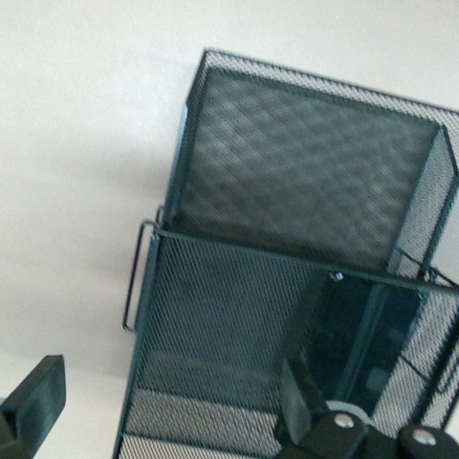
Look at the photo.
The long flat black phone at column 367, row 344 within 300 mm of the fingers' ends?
Yep.

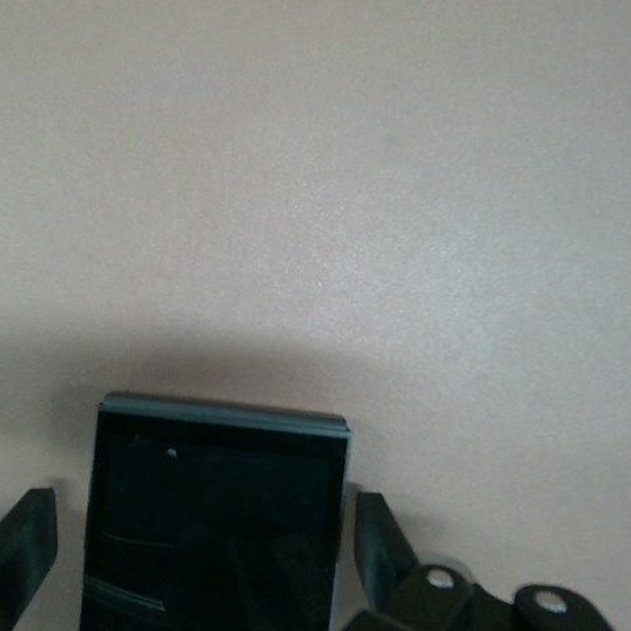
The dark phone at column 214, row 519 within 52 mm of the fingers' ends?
Yep.

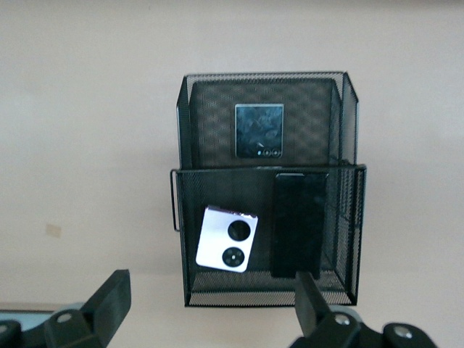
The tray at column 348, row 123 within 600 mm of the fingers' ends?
Yep.

